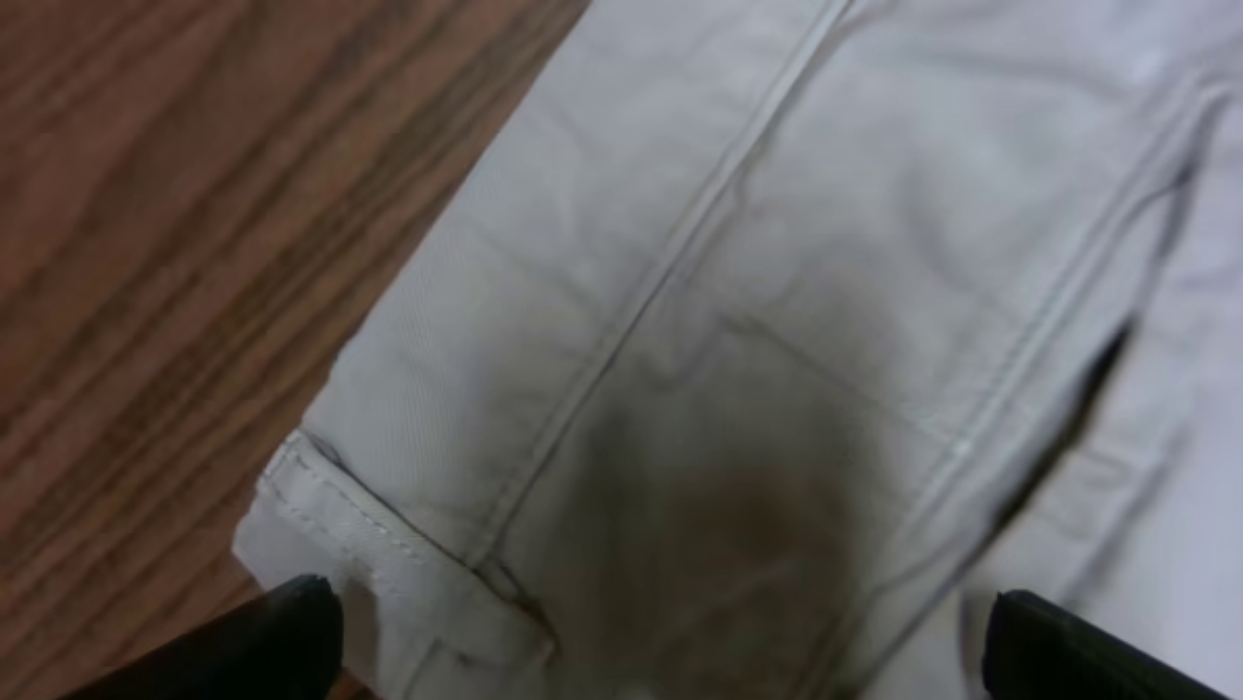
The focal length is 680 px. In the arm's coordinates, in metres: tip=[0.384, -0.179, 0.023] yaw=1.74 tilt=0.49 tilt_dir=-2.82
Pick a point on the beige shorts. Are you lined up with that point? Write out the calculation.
Beige shorts: at (688, 501)
Where the gripper would land: (677, 559)
Error right in the picture ≈ 0.002 m
Error up in the picture ≈ 0.011 m
Picture right, in the arm's axes = (cos(yaw), sin(yaw)) = (cos(1.74), sin(1.74)) = (-0.168, 0.986)
Picture up, in the arm's axes = (-sin(yaw), cos(yaw)) = (-0.986, -0.168)
Move = error right × picture right + error up × picture up = 0.002 × (-0.168, 0.986) + 0.011 × (-0.986, -0.168) = (-0.011, 0.000) m
Target = tip + move = (0.384, -0.179) + (-0.011, 0.000) = (0.373, -0.179) m
Distance to move = √((-0.011)² + 0.000²) = 0.011 m
Lined up (within 0.02 m)? 0.011 < 0.02, so yes
